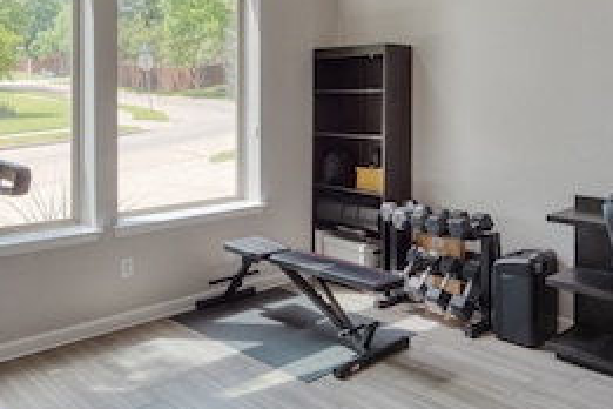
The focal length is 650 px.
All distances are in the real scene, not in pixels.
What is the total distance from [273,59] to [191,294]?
1819mm

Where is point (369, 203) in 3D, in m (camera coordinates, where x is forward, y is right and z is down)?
(4.95, 0.47, -0.01)

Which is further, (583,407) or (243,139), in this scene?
(243,139)

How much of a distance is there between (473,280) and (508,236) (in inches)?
20.4

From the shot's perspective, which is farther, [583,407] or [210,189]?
[210,189]

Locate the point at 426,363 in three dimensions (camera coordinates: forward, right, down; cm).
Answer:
(355, 64, 86)

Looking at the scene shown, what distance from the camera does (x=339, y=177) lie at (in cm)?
516

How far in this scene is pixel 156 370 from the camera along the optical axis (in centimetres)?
341

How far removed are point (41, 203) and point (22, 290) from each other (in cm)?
53

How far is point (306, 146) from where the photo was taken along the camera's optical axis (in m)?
5.13

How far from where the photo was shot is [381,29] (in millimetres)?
4981

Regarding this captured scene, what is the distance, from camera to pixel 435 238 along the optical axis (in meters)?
4.35

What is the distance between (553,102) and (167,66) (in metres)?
2.50

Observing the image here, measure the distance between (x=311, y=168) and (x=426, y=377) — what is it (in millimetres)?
2233

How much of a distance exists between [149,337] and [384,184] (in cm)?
199

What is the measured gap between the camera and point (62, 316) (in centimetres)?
374

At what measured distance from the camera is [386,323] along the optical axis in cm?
416

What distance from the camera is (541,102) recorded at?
13.5 ft

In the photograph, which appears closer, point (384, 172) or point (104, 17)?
point (104, 17)

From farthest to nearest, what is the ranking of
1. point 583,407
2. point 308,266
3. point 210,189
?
point 210,189 > point 308,266 > point 583,407

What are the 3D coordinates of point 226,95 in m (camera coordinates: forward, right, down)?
(4.80, -0.60, -0.81)

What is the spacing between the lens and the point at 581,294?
3809 mm

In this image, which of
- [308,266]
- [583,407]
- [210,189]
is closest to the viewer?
[583,407]
